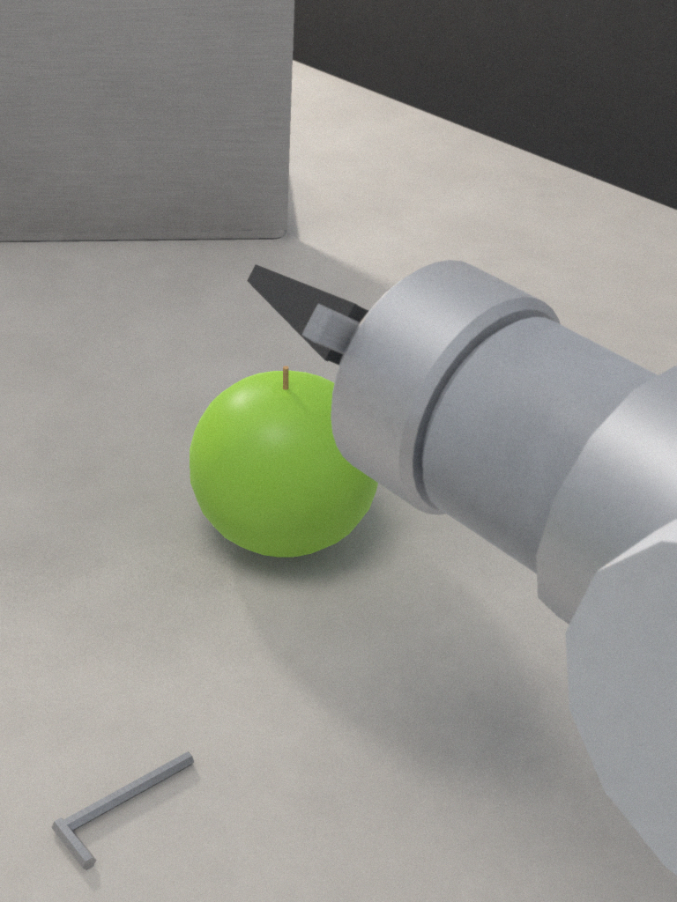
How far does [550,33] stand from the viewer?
1.03 m

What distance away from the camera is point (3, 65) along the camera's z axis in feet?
2.39

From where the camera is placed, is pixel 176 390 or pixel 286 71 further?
pixel 286 71

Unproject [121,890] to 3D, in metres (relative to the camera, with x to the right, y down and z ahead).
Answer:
(-0.072, 0.145, 0.432)

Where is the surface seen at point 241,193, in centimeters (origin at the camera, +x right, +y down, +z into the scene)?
(-6.0, -16.0, 81.1)

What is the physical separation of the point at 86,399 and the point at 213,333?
0.09 metres

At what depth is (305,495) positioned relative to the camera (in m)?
0.53

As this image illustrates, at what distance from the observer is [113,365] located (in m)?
0.71

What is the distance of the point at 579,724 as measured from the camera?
30.8 cm

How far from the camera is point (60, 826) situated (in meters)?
0.45

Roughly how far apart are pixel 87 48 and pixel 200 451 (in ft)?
0.97

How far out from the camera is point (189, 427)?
25.99 inches

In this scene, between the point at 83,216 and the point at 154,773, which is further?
the point at 83,216

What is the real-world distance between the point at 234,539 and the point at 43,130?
0.33 meters

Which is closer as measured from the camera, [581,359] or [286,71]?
[581,359]

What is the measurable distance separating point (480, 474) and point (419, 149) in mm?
683

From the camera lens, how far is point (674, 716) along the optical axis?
0.28 m
